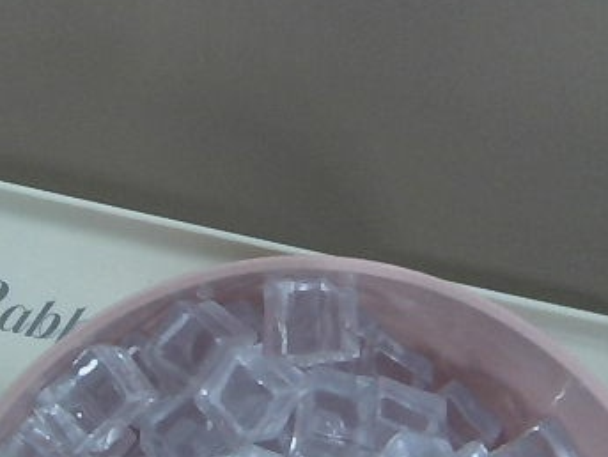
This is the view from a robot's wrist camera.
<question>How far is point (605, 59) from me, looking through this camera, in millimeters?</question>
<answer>That's 319 millimeters.</answer>
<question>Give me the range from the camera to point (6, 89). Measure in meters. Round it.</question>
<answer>Approximately 0.30 meters.</answer>
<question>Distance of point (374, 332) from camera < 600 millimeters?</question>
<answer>Yes</answer>
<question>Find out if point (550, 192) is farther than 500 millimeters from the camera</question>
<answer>No</answer>
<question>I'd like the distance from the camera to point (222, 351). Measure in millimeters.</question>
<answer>233 millimeters, roughly.</answer>
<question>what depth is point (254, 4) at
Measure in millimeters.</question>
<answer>Estimated at 305 millimeters.</answer>
